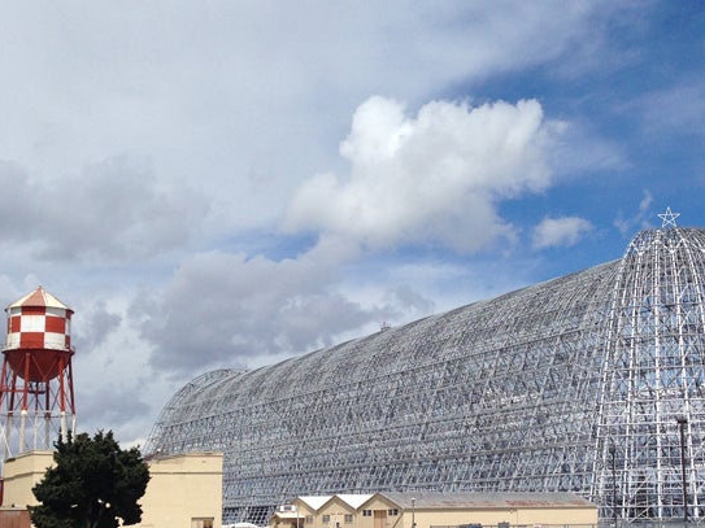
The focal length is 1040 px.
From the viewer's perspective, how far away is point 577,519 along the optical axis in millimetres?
76953

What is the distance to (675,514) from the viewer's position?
242ft

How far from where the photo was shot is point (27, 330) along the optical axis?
79.3 meters

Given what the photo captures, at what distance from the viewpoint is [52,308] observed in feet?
263

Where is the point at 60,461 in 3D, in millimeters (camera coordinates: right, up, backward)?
(-16834, -11428, -59943)

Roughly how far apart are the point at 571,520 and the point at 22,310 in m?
44.4

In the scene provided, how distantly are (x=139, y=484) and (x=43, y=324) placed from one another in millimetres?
22308

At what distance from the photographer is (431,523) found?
7753cm

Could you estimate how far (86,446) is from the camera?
60113 millimetres

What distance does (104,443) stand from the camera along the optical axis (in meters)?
60.8

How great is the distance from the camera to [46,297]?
263 ft

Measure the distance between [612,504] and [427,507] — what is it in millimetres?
13888

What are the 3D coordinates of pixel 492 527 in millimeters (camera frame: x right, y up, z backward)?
(10391, -19557, -75704)

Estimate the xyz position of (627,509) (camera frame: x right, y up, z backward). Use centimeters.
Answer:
(2052, -1830, -7591)

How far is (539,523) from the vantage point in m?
76.2
